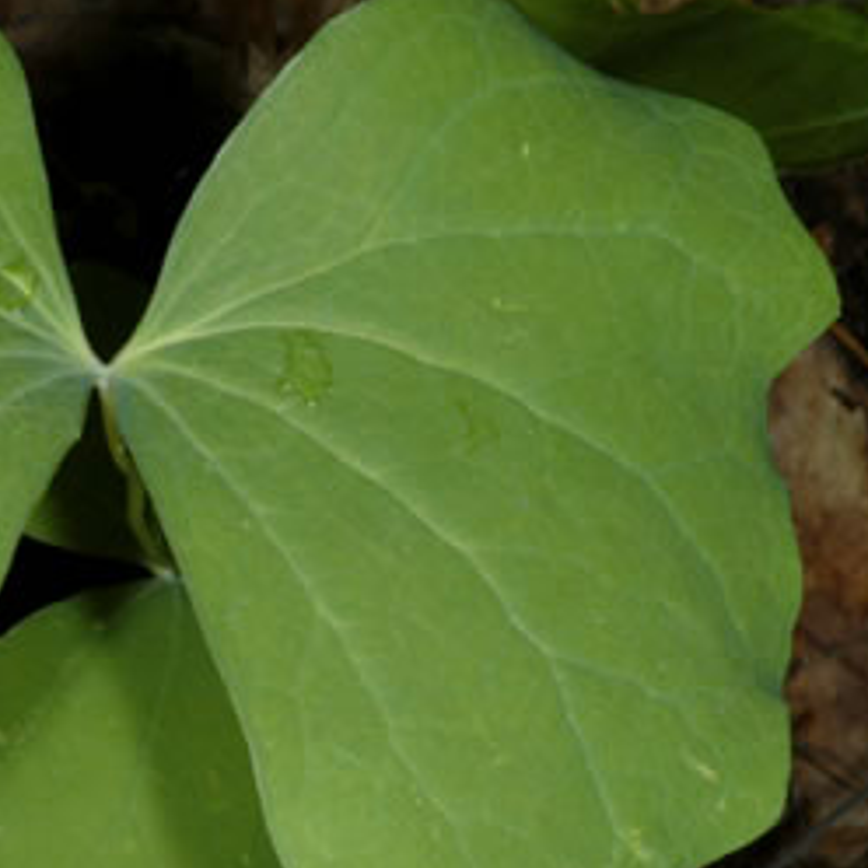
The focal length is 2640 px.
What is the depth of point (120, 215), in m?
0.409
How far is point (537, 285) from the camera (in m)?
0.284
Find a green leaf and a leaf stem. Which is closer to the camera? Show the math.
Green leaf: at (488, 488), depth ~ 27.6 cm
Leaf stem: at (134, 491), depth ~ 31.8 cm
Compare the depths: 27.6 < 31.8
Closer to the camera: green leaf
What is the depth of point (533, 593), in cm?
27.3
